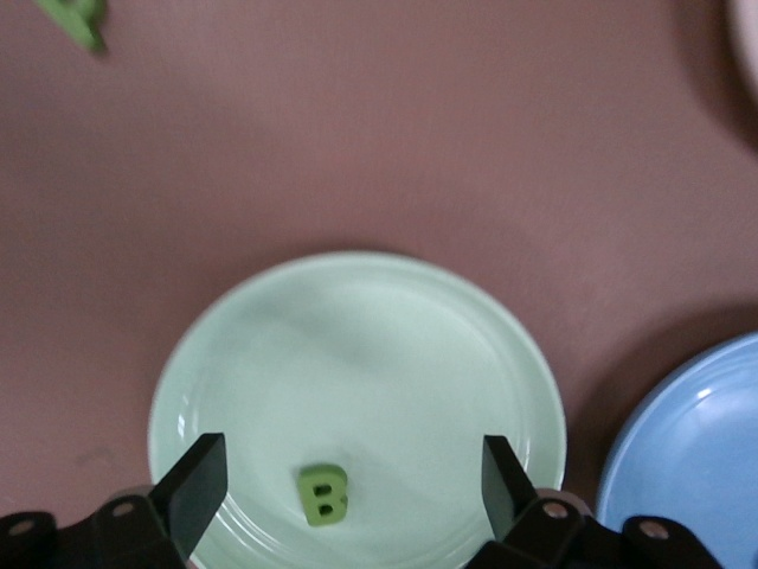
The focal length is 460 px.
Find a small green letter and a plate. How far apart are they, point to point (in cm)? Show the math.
Small green letter: pixel (322, 483), depth ≈ 23.5 cm
Plate: pixel (370, 364), depth ≈ 23.2 cm
Difference across the image ≈ 6.6 cm
Depth difference = 23.5 − 23.2 = 0.3 cm
Distance = √(difference across the image² + depth difference²) = √(6.6² + 0.3²) = 6.6 cm
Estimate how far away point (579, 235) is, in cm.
22.7
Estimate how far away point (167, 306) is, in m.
0.23
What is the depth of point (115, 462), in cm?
24.4
